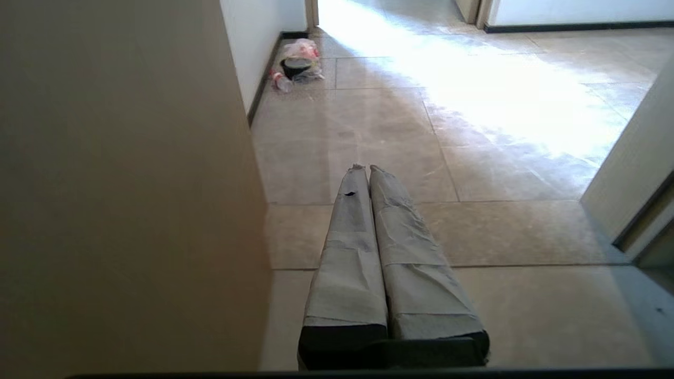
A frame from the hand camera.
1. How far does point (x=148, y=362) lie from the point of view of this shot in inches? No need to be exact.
approx. 13 inches
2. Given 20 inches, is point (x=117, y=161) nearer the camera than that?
yep
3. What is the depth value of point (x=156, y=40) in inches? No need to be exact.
approx. 15 inches
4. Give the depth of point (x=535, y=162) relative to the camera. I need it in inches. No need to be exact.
approx. 48 inches
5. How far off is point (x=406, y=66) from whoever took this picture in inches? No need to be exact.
approx. 74 inches
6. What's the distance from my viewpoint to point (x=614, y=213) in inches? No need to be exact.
approx. 36 inches
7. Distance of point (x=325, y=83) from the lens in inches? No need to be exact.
approx. 69 inches
